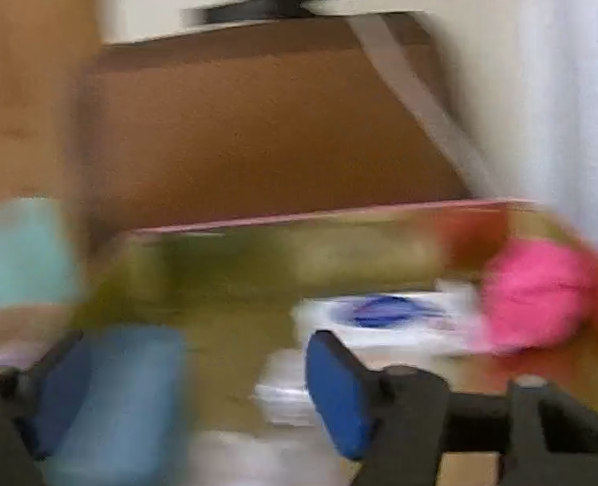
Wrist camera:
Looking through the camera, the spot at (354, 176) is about 0.552 m away.
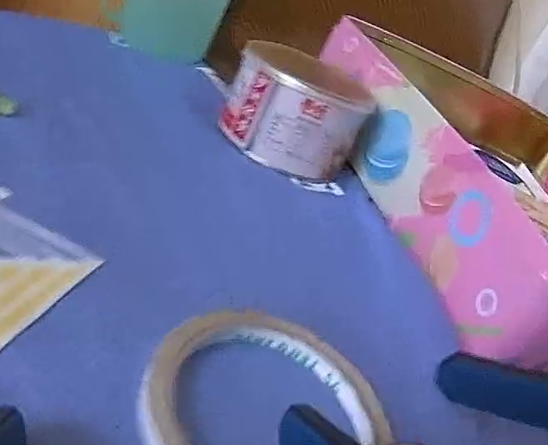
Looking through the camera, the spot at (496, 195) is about 0.288 m away.
